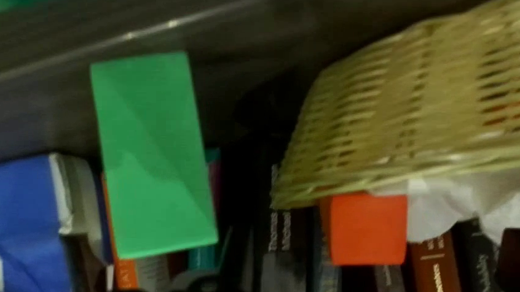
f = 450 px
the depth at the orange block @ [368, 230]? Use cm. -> 21.1 cm.
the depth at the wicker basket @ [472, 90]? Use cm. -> 16.1 cm.
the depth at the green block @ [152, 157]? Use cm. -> 16.6 cm.
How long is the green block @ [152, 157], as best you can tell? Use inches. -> 3.0 in.
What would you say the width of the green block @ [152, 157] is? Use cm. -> 3.7 cm.
